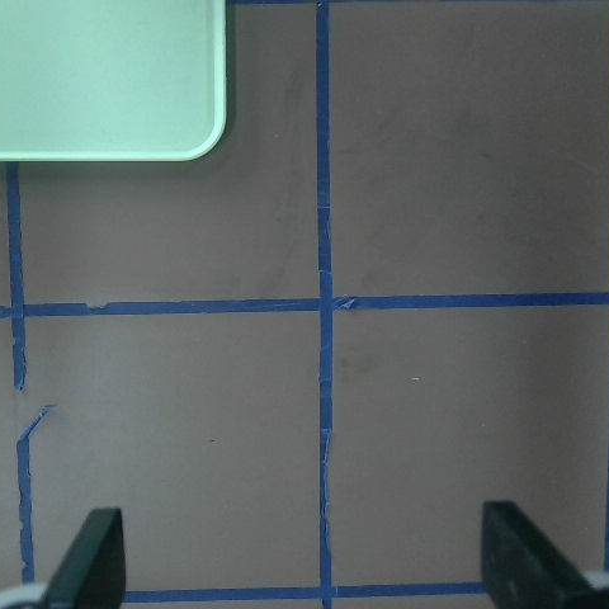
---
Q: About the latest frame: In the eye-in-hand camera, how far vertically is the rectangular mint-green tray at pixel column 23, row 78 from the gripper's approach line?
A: Relative to where the jaws point in the wrist view, the rectangular mint-green tray at pixel column 23, row 78 is 200 mm up.
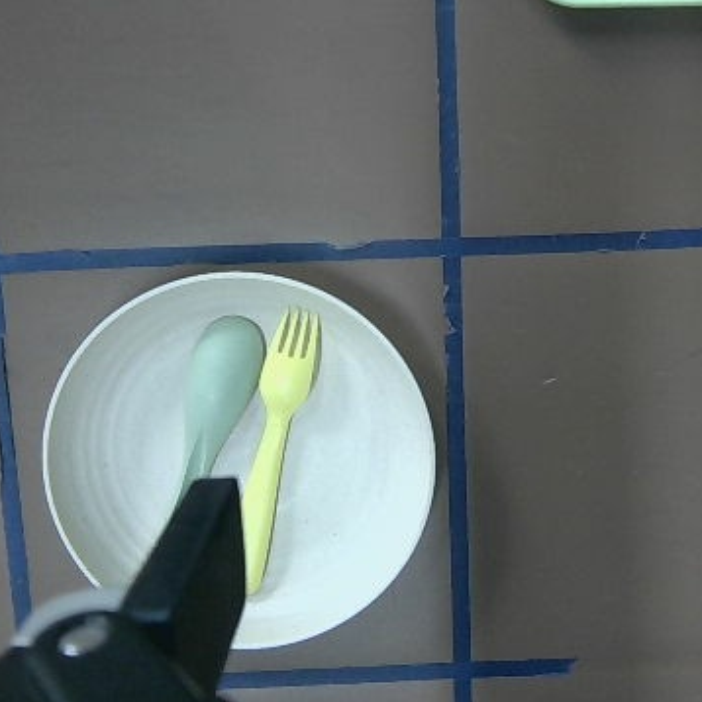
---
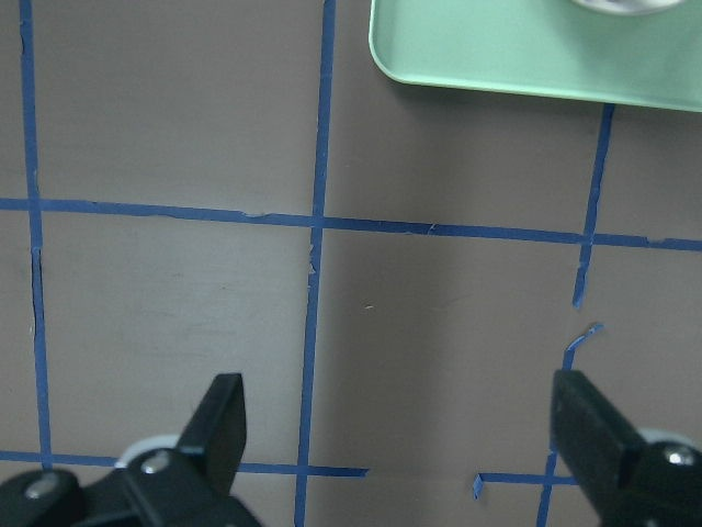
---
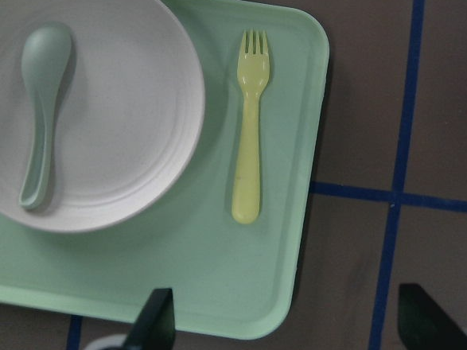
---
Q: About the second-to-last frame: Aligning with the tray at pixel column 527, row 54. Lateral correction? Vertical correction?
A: Centering the claw on the tray at pixel column 527, row 54 means moving it 117 mm to the right and 150 mm up.
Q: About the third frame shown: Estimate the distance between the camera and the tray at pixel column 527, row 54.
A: The distance from the camera to the tray at pixel column 527, row 54 is 416 mm.
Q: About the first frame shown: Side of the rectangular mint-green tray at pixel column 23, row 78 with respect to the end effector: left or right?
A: Relative to the gripper, the rectangular mint-green tray at pixel column 23, row 78 is on the left.
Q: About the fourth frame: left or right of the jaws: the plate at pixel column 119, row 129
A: The side of the gripper that the plate at pixel column 119, row 129 is on is the left.
